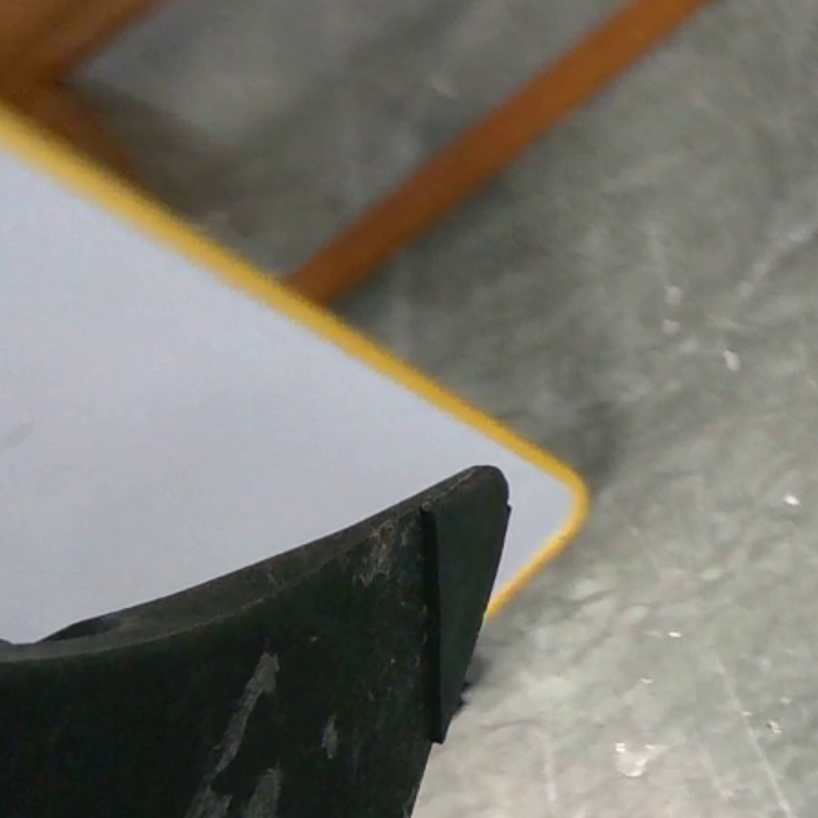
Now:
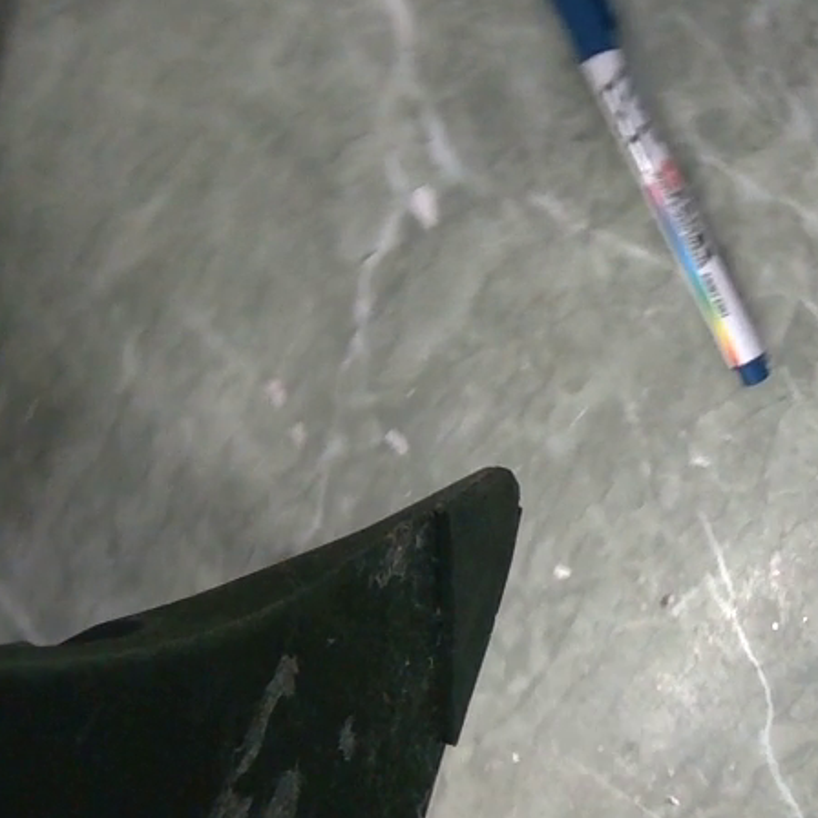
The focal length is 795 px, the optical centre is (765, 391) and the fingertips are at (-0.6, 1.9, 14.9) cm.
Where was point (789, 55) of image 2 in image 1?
out of view
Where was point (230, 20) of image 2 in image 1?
[780, 89]
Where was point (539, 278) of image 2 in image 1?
out of view
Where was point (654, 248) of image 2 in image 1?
out of view
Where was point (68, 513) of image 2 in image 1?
[486, 313]
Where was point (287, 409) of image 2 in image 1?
[674, 309]
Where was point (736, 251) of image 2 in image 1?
out of view
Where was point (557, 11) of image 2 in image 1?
out of view
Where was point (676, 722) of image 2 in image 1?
[811, 657]
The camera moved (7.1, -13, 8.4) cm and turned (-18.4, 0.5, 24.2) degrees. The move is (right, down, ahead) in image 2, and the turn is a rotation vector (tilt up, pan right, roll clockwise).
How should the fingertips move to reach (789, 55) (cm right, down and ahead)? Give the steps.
In image 1: out of view, so can't triangulate
Estimated depth ≈ 21.6 cm
Right of the camera = (x − centre x) × depth / focal length = (789 − 765) × 21.6 / 795 = 0.7 cm
Down from the camera = (y − centre y) × depth / focal length = (55 − 391) × 21.6 / 795 = -9.1 cm
From the fingertips = (right, down, depth) − fingertips = (0.7, -9.1, 21.6) − (-0.6, 1.9, 14.9) = (1.3, -11.0, 6.7) cm
Between the fingers? no
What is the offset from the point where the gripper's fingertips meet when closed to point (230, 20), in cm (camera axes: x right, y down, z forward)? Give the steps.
In image 1: (780, 89)
Lens distortion: small
With the camera's turn undone = (780, 89) rotated by (18.4, -0.5, -24.2) degrees = (564, -221)
Disparity in x = 564 − 230 = 334 px
Pixels from centre = 564 − 765 = -201 px
Depth = (focal length × move right − pixels from centre × move ahead) / disparity = (795 × 7.1 − (-201) × 8.4) / 334 = (5644.5 − (-1688.4)) / 334 = 7332.9 / 334 = 22.0 cm
Right of the camera ≈ -15.0 cm
Down from the camera ≈ -10.3 cm
From the fingertips = (right, down, depth) − fingertips = (-15.0, -10.3, 22.0) − (-0.6, 1.9, 14.9) = (-14.4, -12.2, 7.1) cm
Between the fingers? no
